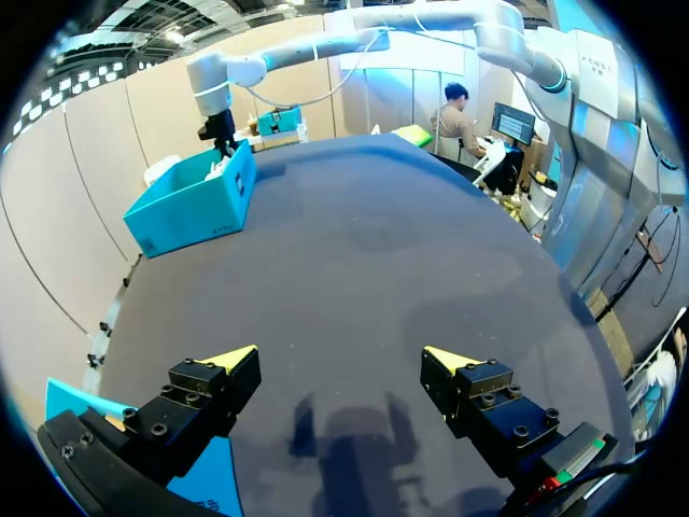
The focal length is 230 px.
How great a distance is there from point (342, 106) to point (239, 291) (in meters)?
2.259

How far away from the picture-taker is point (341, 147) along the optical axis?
0.850 metres

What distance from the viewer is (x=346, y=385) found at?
0.239m

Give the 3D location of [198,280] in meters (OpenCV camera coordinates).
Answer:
(-0.274, 0.032, 0.372)

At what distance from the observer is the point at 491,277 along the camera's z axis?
33.0cm

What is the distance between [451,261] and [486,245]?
102mm

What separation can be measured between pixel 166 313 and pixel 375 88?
7.506 ft

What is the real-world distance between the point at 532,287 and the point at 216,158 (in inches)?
36.96

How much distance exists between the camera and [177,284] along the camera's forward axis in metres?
0.369

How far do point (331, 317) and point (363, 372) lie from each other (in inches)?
3.56

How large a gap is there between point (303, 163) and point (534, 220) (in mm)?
1978

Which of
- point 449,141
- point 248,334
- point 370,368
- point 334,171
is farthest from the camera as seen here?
point 449,141

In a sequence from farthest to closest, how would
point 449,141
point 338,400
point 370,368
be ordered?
1. point 449,141
2. point 370,368
3. point 338,400

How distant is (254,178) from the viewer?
667mm

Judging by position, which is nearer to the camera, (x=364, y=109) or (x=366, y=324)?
(x=366, y=324)

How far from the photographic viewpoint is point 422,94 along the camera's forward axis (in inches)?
66.73

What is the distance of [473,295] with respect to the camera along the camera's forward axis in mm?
309

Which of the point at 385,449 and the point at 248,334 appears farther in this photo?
the point at 248,334

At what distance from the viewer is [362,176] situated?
621 millimetres

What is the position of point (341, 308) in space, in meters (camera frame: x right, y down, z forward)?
(-0.001, 0.063, 0.316)

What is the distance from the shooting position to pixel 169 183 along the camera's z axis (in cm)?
56.5

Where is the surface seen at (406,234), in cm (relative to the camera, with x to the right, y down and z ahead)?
(12.2, -5.7, 42.2)

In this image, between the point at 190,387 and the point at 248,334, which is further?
the point at 248,334
